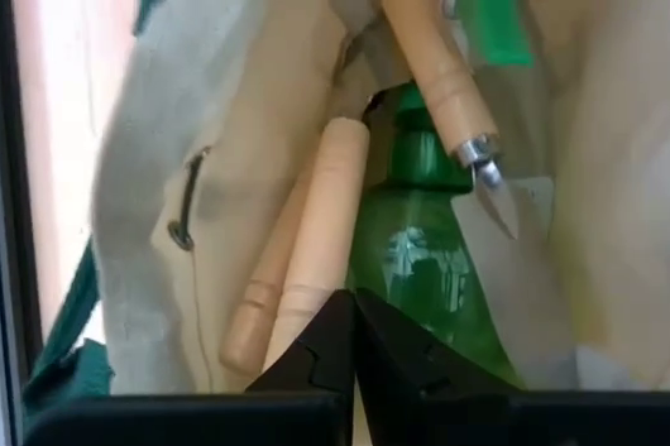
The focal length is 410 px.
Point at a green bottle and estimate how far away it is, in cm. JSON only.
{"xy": [411, 260], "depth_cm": 12.3}
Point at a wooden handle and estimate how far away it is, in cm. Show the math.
Location: (319, 265)
Opposite edges: (296, 241), (349, 254)
Size in the image = sqrt((349 - 296)^2 + (254 - 241)^2) = 55 px
Real size ≈ 1.5 cm
Distance from the camera = focal length * real size / size in the image = 410 * 1.5 / 55 = 11.2 cm
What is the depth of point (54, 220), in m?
0.28
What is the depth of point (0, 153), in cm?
27.7
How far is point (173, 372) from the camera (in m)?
0.10
